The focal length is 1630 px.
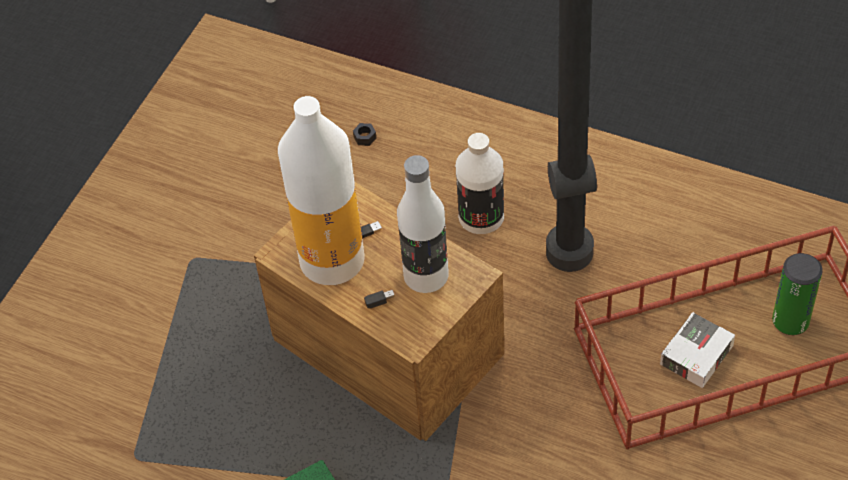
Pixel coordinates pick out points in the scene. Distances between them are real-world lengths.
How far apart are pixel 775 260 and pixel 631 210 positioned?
0.745 feet

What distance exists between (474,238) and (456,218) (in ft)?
0.154

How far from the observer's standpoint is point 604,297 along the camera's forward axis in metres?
2.286

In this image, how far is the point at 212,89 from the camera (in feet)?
8.708

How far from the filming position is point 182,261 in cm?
245.0

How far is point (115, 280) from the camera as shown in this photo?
2.435m

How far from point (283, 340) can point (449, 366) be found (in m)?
0.284

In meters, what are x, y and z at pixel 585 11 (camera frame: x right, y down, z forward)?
(0.199, -0.281, 2.002)

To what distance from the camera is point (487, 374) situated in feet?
7.559

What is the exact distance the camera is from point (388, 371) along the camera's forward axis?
7.067 feet

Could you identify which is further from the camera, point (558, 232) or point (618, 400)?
point (558, 232)

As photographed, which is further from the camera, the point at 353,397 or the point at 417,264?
the point at 353,397

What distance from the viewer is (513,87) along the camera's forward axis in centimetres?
386.0

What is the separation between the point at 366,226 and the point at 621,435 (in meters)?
0.450

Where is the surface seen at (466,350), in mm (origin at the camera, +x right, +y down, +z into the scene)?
(57, 149, 2196)

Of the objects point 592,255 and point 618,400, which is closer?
point 618,400

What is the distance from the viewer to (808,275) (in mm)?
2214

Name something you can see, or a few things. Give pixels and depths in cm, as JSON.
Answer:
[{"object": "nut", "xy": [364, 139], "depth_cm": 255.3}, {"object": "bottle", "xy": [480, 186], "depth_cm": 235.8}]
